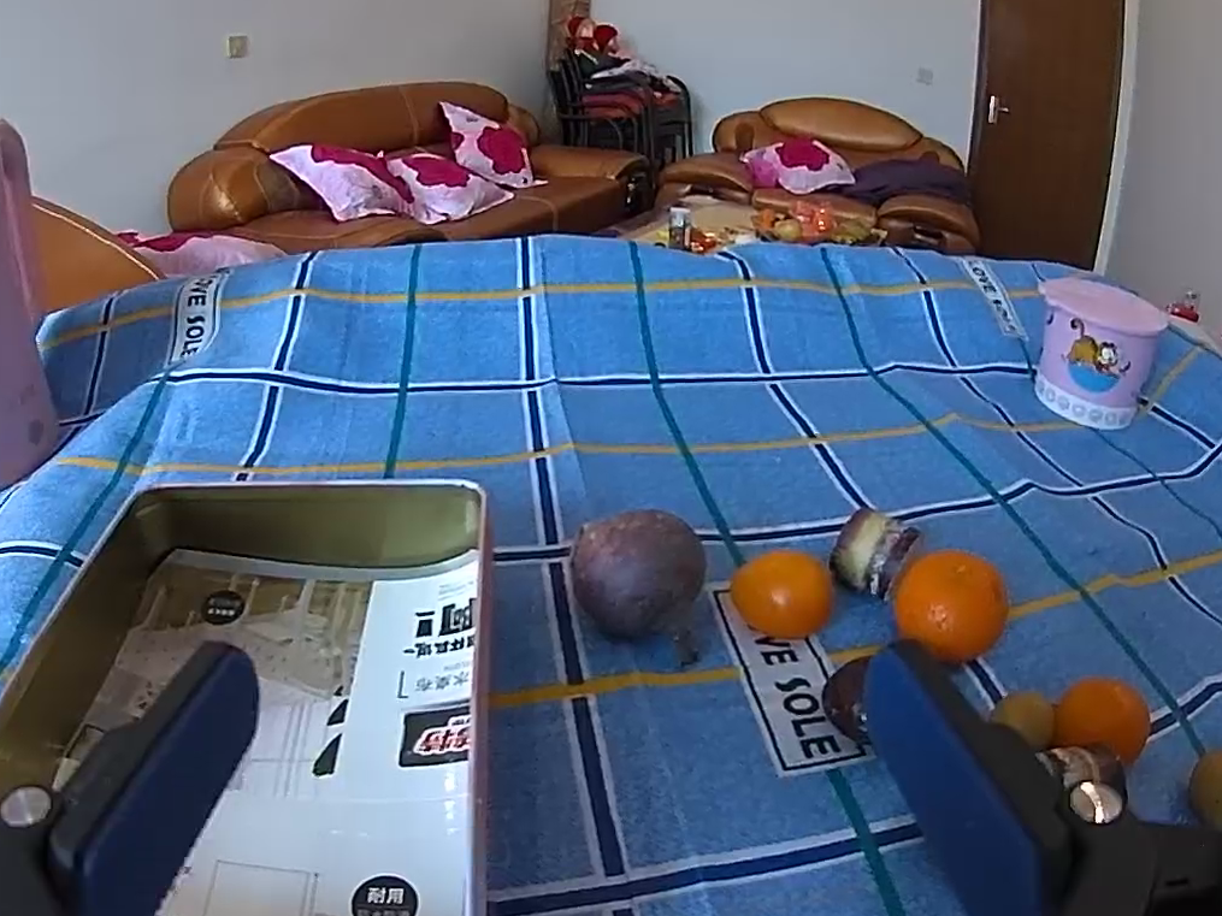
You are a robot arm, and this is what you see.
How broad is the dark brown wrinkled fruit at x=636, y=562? 4.6cm.
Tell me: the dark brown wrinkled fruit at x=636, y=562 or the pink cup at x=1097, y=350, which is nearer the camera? The dark brown wrinkled fruit.
